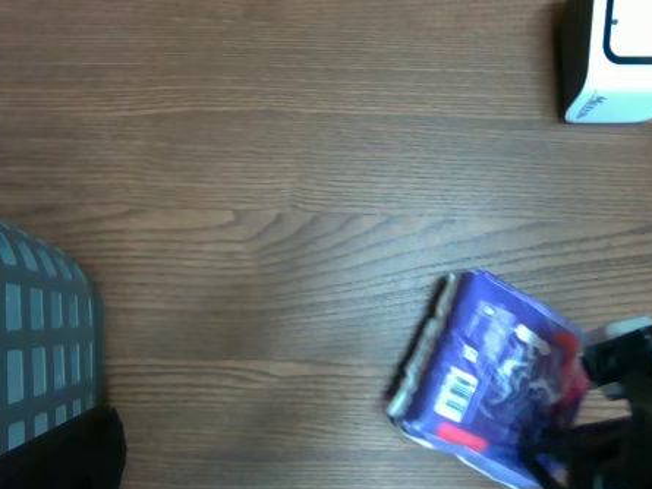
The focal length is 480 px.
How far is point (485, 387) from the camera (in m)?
0.34
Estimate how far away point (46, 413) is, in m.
0.27
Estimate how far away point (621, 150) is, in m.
0.43
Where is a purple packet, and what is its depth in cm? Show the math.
Location: (495, 382)
Edges: (417, 339), (573, 417)
Span in the image = √((573 - 417)² + (417 - 339)²) = 174 px
Physical span ≈ 12.9 cm
Distance = focal length × physical span / span in the image = 480 × 12.9 / 174 = 35.6 cm
